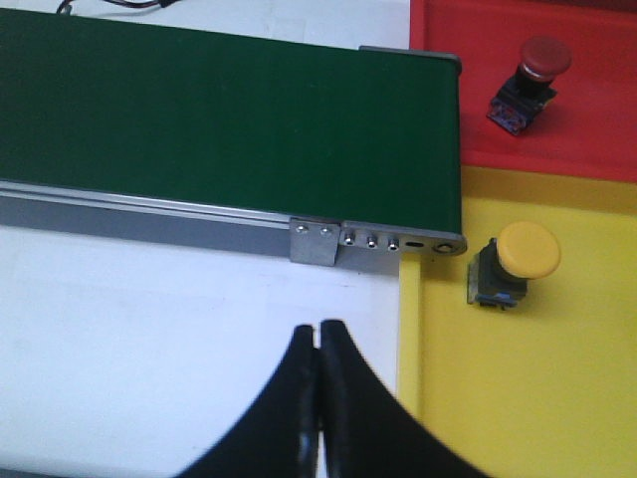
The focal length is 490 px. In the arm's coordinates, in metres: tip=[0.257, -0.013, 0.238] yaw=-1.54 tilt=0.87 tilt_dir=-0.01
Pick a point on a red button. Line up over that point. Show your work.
Red button: at (544, 54)
Going straight down, the gripper lands at: (310, 451)
Offset right in the image ≈ 0.175 m
Offset up in the image ≈ 0.264 m
Image right, in the arm's axes = (cos(yaw), sin(yaw)) = (cos(-1.54), sin(-1.54)) = (0.031, -1.000)
Image up, in the arm's axes = (-sin(yaw), cos(yaw)) = (1.000, 0.031)
Move = offset right × image right + offset up × image up = 0.175 × (0.031, -1.000) + 0.264 × (1.000, 0.031) = (0.269, -0.167) m
New position = tip + move = (0.257, -0.013) + (0.269, -0.167) = (0.526, -0.180) m
Distance to move = √(0.269² + (-0.167)²) = 0.317 m
Lined up to begin with (within 0.02 m)? 0.317 ≥ 0.02, so no
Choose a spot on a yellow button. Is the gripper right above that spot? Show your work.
Yellow button: at (530, 254)
Going straight down, the gripper lands at: (310, 451)
Offset right in the image ≈ 0.132 m
Offset up in the image ≈ 0.101 m
Image right, in the arm's axes = (cos(yaw), sin(yaw)) = (cos(-1.54), sin(-1.54)) = (0.031, -1.000)
Image up, in the arm's axes = (-sin(yaw), cos(yaw)) = (1.000, 0.031)
Move = offset right × image right + offset up × image up = 0.132 × (0.031, -1.000) + 0.101 × (1.000, 0.031) = (0.105, -0.129) m
New position = tip + move = (0.257, -0.013) + (0.105, -0.129) = (0.362, -0.142) m
Distance to move = √(0.105² + (-0.129)²) = 0.166 m
Lined up (within 0.02 m)? 0.166 ≥ 0.02, so no
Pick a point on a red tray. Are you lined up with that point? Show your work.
Red tray: at (584, 134)
Going straight down, the gripper lands at: (310, 451)
Offset right in the image ≈ 0.241 m
Offset up in the image ≈ 0.251 m
Image right, in the arm's axes = (cos(yaw), sin(yaw)) = (cos(-1.54), sin(-1.54)) = (0.031, -1.000)
Image up, in the arm's axes = (-sin(yaw), cos(yaw)) = (1.000, 0.031)
Move = offset right × image right + offset up × image up = 0.241 × (0.031, -1.000) + 0.251 × (1.000, 0.031) = (0.258, -0.233) m
New position = tip + move = (0.257, -0.013) + (0.258, -0.233) = (0.515, -0.246) m
Distance to move = √(0.258² + (-0.233)²) = 0.348 m
Lined up (within 0.02 m)? 0.348 ≥ 0.02, so no
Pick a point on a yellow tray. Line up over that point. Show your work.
Yellow tray: at (528, 387)
Going straight down, the gripper lands at: (310, 451)
Offset right in the image ≈ 0.147 m
Offset up in the image ≈ 0.038 m
Image right, in the arm's axes = (cos(yaw), sin(yaw)) = (cos(-1.54), sin(-1.54)) = (0.031, -1.000)
Image up, in the arm's axes = (-sin(yaw), cos(yaw)) = (1.000, 0.031)
Move = offset right × image right + offset up × image up = 0.147 × (0.031, -1.000) + 0.038 × (1.000, 0.031) = (0.043, -0.146) m
New position = tip + move = (0.257, -0.013) + (0.043, -0.146) = (0.300, -0.159) m
Distance to move = √(0.043² + (-0.146)²) = 0.152 m
Lined up to begin with (within 0.02 m)? 0.152 ≥ 0.02, so no
